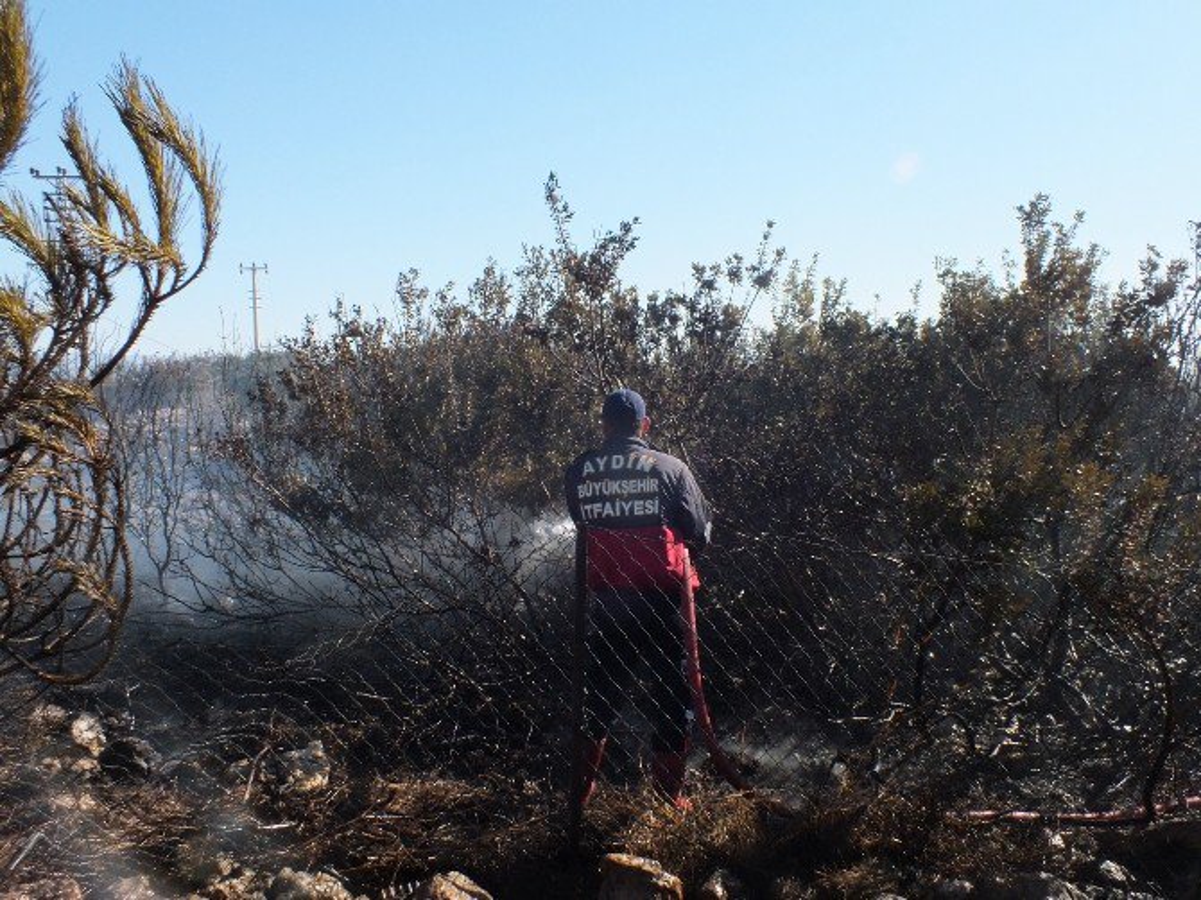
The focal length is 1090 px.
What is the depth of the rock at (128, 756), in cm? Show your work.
Edges: (97, 759), (159, 760)
Physical span ≈ 28.7 cm
Span in the image = √((159 − 97)² + (760 − 759)²) = 62 px
Distance = focal length × physical span / span in the image = 1090 × 28.7 / 62 = 504.6 cm
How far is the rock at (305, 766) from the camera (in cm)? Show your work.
Edges: (309, 742), (309, 791)
Physical span ≈ 20.8 cm
Span in the image = 791 − 742 = 49 px
Distance = focal length × physical span / span in the image = 1090 × 20.8 / 49 = 462.7 cm
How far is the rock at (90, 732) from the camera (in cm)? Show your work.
Edges: (71, 721), (106, 745)
Physical span ≈ 20.0 cm
Span in the image = √((106 − 71)² + (745 − 721)²) = 42 px
Distance = focal length × physical span / span in the image = 1090 × 20.0 / 42 = 519.0 cm
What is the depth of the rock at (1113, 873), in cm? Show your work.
Edges: (1097, 864), (1133, 882)
Physical span ≈ 13.2 cm
Span in the image = √((1133 − 1097)² + (882 − 864)²) = 40 px
Distance = focal length × physical span / span in the image = 1090 × 13.2 / 40 = 359.7 cm
